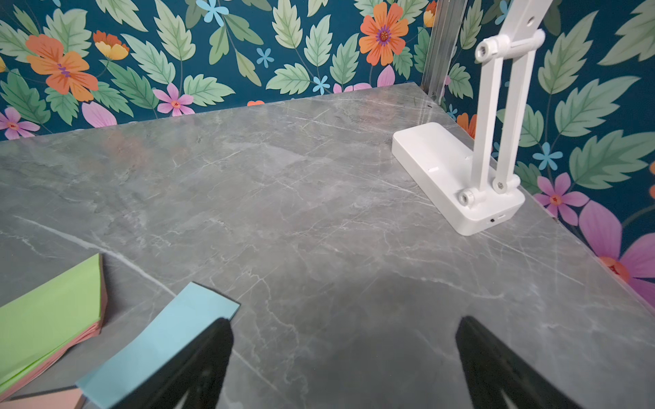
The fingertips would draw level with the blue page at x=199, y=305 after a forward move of 6.2 cm.
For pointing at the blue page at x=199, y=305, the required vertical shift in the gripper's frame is down.
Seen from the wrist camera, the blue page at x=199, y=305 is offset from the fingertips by 11.0 cm left.
